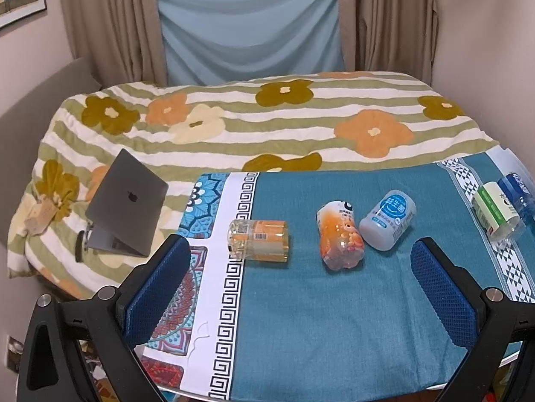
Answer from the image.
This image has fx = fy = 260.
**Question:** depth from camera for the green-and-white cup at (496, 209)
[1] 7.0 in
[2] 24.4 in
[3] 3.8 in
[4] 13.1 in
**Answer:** 4

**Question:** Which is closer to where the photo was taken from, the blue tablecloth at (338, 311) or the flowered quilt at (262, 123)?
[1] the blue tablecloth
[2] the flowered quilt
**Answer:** 1

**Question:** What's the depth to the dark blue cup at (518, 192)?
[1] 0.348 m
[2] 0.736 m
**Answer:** 1

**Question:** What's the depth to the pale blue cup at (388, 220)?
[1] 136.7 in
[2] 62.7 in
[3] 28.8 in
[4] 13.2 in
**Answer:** 4

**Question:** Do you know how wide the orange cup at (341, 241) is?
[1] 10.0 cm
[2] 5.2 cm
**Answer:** 2

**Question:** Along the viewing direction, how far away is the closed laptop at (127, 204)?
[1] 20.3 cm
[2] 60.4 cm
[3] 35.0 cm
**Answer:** 2

